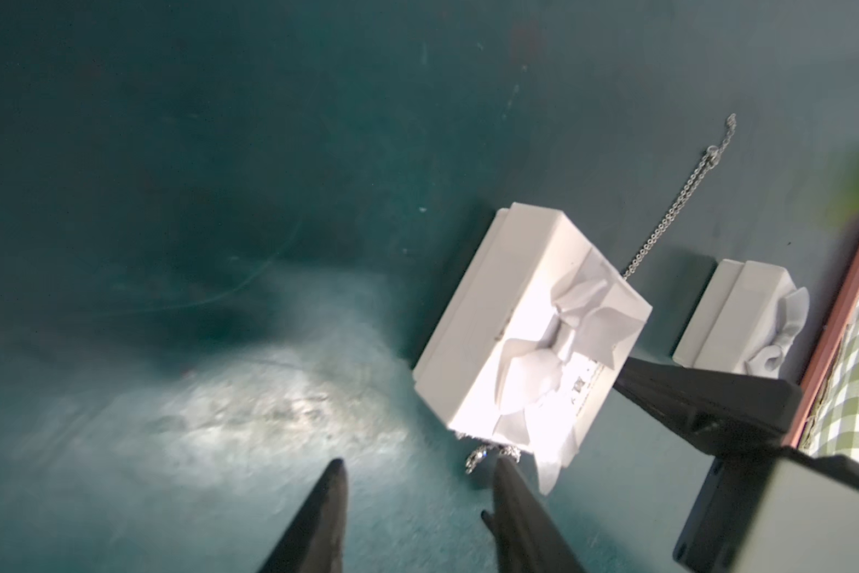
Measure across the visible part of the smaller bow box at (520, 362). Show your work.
Real size ≈ 7.1 cm
Endpoints: (480, 438), (587, 239)
Size in pixels = √((587 - 480)² + (438 - 239)²) = 226 px
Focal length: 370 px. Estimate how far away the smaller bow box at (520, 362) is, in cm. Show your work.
Depth = focal length · real size / size in pixels = 370 · 7.1 / 226 = 11.6 cm
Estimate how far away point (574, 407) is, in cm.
14.0
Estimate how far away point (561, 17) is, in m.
0.138
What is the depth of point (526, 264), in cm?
11.8
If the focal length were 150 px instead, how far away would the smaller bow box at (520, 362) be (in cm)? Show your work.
Depth = focal length · real size / size in pixels = 150 · 7.1 / 226 = 4.7 cm
